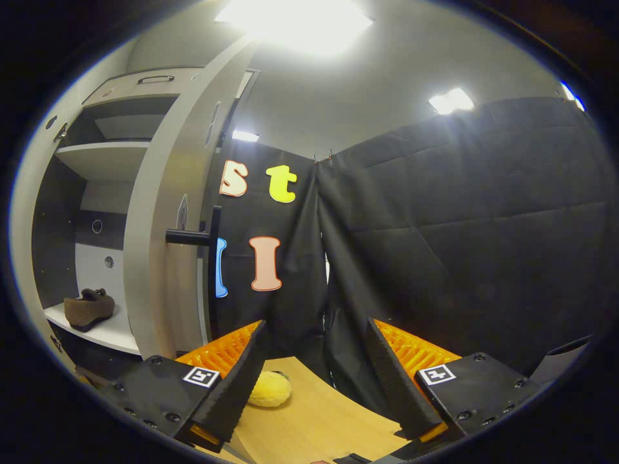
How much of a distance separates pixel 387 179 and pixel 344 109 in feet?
2.84

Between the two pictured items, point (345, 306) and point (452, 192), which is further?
point (345, 306)

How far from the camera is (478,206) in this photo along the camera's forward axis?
50.2 cm

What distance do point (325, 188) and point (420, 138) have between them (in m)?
0.60

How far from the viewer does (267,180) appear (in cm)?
107.9

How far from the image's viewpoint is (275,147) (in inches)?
45.42

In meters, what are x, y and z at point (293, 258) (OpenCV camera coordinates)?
(-0.087, 0.155, 1.073)

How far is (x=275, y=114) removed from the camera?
1.12m

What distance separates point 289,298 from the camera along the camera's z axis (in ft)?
3.32

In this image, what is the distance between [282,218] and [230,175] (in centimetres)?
37.8

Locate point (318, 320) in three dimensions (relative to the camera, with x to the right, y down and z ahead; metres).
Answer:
(0.044, 0.547, 1.029)

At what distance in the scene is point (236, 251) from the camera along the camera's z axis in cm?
94.1

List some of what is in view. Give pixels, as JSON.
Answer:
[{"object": "tabletop", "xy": [321, 419]}]

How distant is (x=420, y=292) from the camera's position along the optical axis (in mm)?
645

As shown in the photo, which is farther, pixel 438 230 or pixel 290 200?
pixel 290 200

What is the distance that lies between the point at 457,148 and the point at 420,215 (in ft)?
1.11

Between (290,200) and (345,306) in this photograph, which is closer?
(345,306)

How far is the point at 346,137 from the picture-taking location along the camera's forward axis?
1.23 metres
